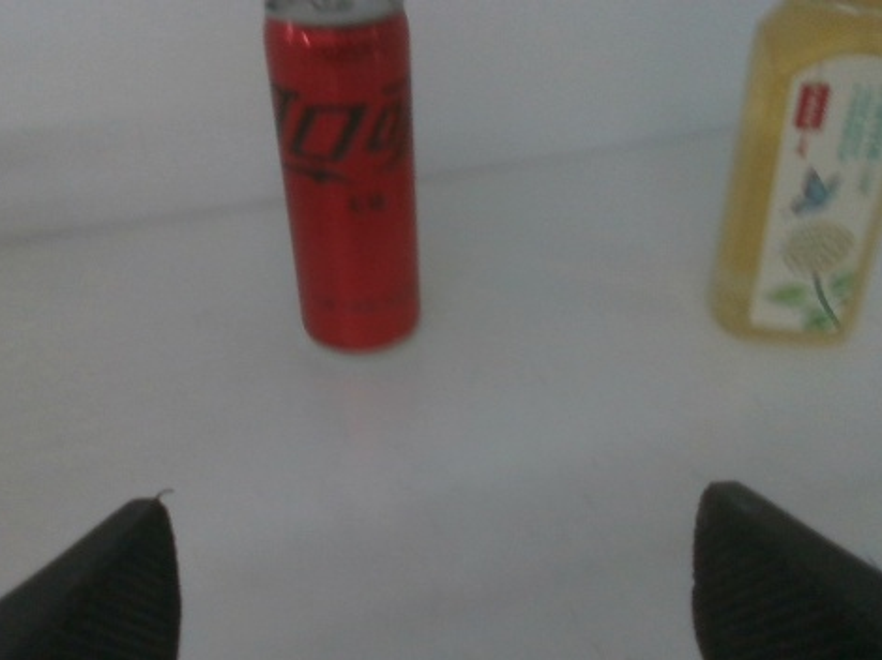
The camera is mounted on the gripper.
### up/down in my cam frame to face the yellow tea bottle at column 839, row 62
Up

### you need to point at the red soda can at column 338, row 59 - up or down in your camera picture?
Up

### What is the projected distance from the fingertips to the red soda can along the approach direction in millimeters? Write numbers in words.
Two hundred sixteen millimetres

